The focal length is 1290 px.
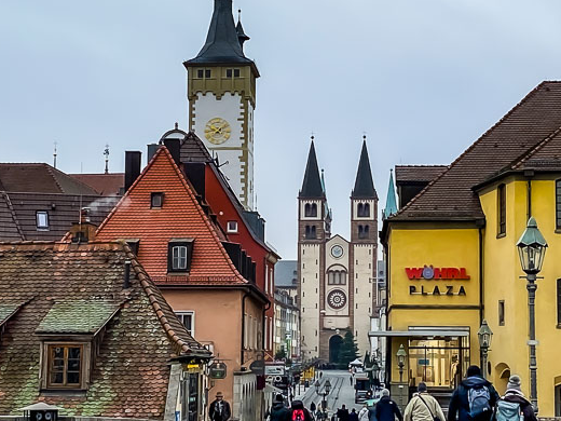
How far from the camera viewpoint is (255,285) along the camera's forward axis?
6171 cm

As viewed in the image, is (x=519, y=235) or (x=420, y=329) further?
(x=420, y=329)

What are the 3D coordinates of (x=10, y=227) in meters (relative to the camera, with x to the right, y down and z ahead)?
(-14.45, 0.89, 69.57)

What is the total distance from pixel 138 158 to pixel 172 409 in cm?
3734

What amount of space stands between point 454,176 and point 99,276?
16871 mm

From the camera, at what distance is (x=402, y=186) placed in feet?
175

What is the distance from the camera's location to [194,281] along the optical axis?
53.8 meters

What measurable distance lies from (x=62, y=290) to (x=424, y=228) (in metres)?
16.2

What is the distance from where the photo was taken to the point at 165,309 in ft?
117

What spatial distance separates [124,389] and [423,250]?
17.3m

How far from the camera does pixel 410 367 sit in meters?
48.4

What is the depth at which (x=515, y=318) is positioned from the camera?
40.8 m

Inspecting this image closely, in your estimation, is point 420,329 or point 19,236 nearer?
point 420,329

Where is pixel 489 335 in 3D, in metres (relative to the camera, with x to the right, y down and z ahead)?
(6.77, 4.04, 41.82)

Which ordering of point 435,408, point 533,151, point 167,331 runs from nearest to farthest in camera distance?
point 435,408
point 167,331
point 533,151

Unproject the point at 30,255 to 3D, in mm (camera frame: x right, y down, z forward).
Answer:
(-7181, 1287, 37417)

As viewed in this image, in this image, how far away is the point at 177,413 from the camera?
33875 mm

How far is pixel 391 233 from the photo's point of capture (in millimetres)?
48049

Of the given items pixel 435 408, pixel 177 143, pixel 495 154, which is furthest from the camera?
pixel 177 143

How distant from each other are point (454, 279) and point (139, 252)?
14.5m

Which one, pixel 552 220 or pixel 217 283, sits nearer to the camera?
pixel 552 220

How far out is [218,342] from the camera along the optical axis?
53.4 metres

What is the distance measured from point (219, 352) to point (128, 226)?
6726 millimetres
